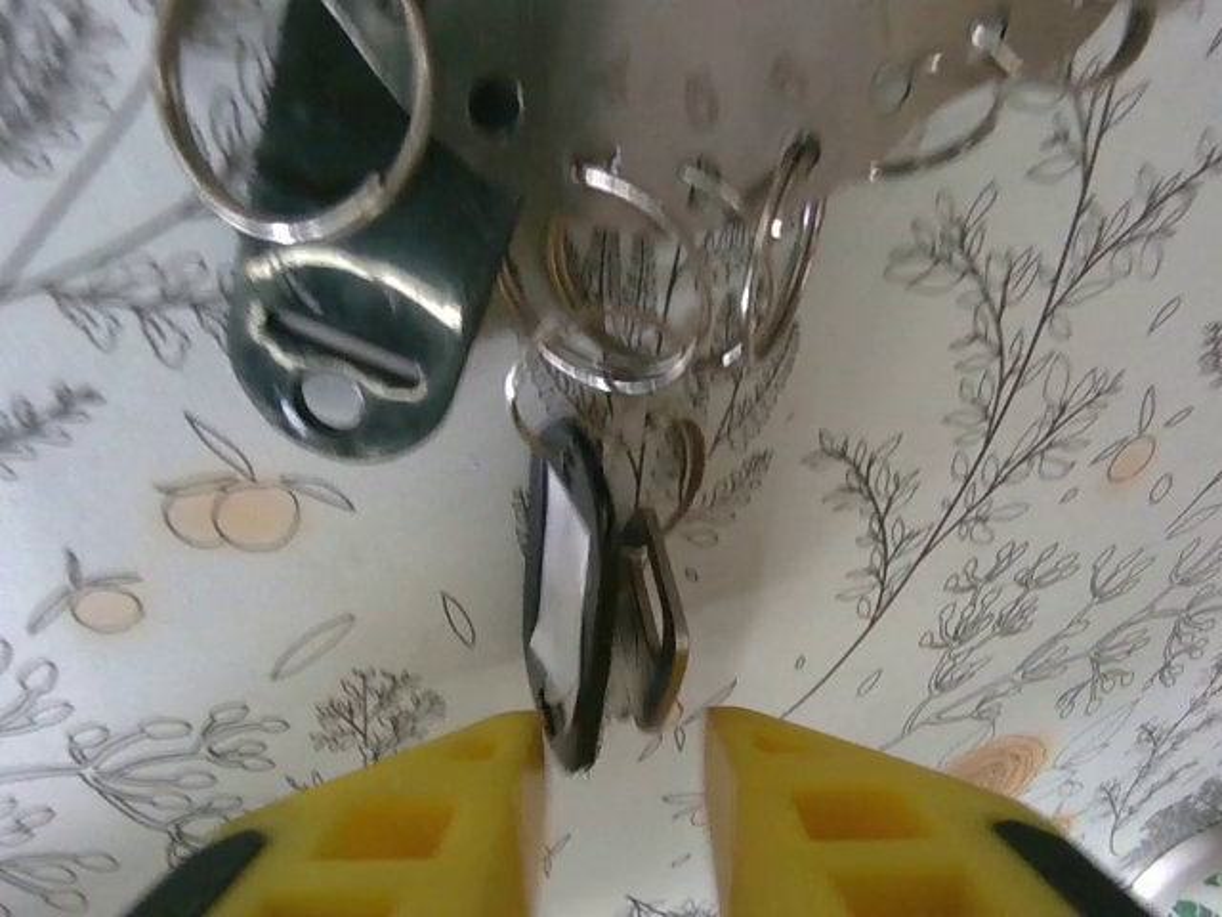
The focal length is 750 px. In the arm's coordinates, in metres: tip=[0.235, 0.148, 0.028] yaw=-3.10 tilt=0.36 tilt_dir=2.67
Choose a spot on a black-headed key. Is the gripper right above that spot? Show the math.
Black-headed key: at (363, 306)
Where the gripper would land: (583, 633)
Offset right in the image: about -0.020 m
Offset up in the image: about 0.056 m
Image right, in the arm's axes = (cos(yaw), sin(yaw)) = (cos(-3.10), sin(-3.10)) = (-0.999, -0.042)
Image up, in the arm's axes = (-sin(yaw), cos(yaw)) = (0.042, -0.999)
Move = offset right * image right + offset up * image up = -0.020 * (-0.999, -0.042) + 0.056 * (0.042, -0.999) = (0.022, -0.055) m
Goal = tip + move = (0.235, 0.148) + (0.022, -0.055) = (0.257, 0.093) m
Distance to move = sqrt(0.022^2 + (-0.055)^2) = 0.059 m
Lined up (within 0.02 m)? 0.059 >= 0.02, so no
